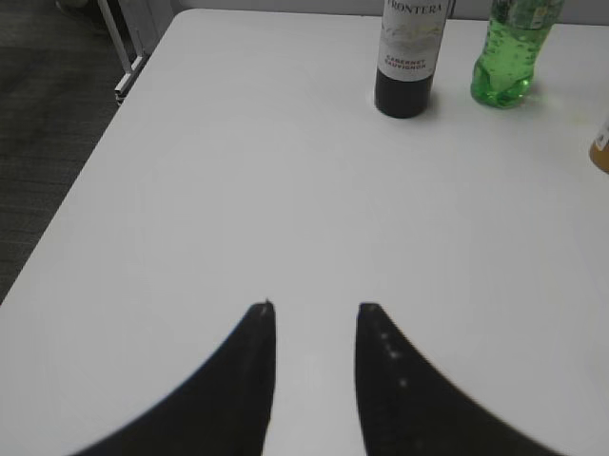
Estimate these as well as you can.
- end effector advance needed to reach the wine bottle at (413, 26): 35.8 centimeters.
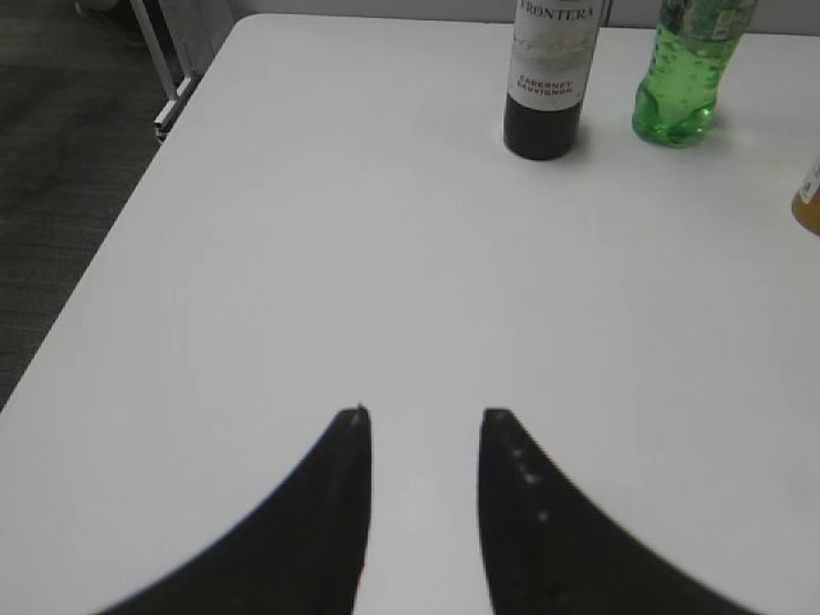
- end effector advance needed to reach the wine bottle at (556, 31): 35.7 centimeters.
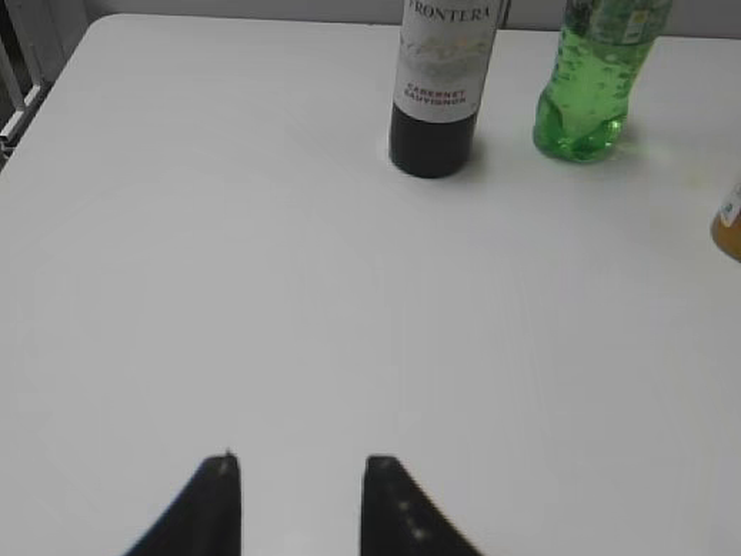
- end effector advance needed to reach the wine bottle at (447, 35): 35.7 centimeters.
